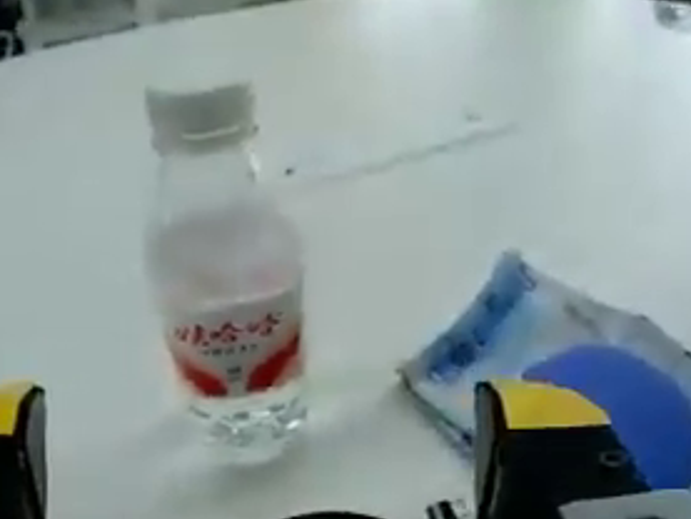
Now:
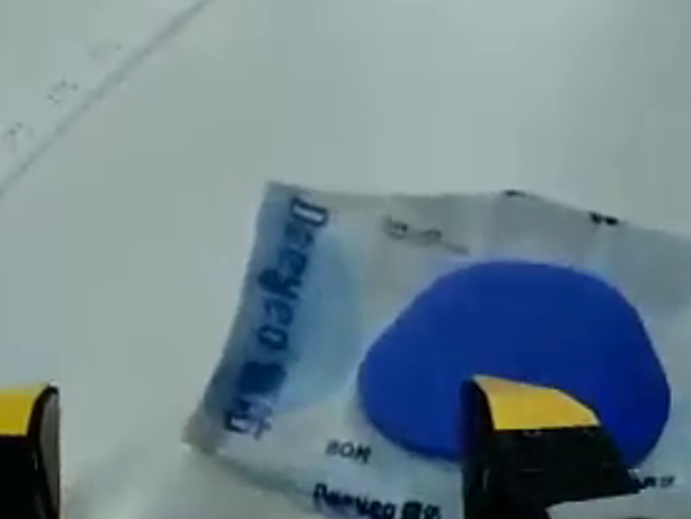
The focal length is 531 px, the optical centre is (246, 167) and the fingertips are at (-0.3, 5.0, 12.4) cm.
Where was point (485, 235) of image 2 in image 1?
[618, 334]
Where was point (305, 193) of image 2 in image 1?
[527, 267]
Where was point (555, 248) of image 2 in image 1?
[656, 358]
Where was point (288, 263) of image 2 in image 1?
[504, 298]
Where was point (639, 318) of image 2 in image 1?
out of view
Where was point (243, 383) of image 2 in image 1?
[453, 354]
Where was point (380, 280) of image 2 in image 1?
[548, 334]
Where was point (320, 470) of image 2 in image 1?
[471, 424]
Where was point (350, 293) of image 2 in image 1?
[529, 333]
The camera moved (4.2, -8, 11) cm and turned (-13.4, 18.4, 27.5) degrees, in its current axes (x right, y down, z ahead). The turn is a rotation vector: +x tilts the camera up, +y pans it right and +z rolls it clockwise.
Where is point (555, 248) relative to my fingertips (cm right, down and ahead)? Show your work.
Match in image 1: (656, 358)
Lens distortion: too large to triangulate
Estimated depth ≈ 17.2 cm
Right of the camera ≈ 11.5 cm
Down from the camera ≈ 3.0 cm
Offset = (right, down, depth) - fingertips = (11.5, 3.0, 17.2) - (-0.3, 5.0, 12.4) = (11.8, -2.0, 4.8) cm
If I closed now, would that point be between the fingertips? no
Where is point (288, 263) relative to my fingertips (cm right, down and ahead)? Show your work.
Match in image 1: (504, 298)
Lens distortion: large, but it has little effect on this depth
Corrected for the turn = (504, 298) rotated by (13.4, -18.4, -27.5) degrees = (319, 87)
Parallax in y = 87 - 263 = -176 px
Pixels from centre = 87 - 167 = -80 px
Depth = (focal length * move down - pixels from centre * move ahead) / parallax = (531 * (-8) - (-80) * 11) / (-176) = (-4248 - (-880)) / (-176) = -3368 / (-176) = 19.1 cm
Right of the camera = (x - centre x) * depth / focal length = (288 - 246) * 19.1 / 531 = 1.5 cm
Down from the camera = (y - centre y) * depth / focal length = (263 - 167) * 19.1 / 531 = 3.5 cm
Offset = (right, down, depth) - fingertips = (1.5, 3.5, 19.1) - (-0.3, 5.0, 12.4) = (1.8, -1.5, 6.7) cm
If I closed now, would that point be between the fingertips? no
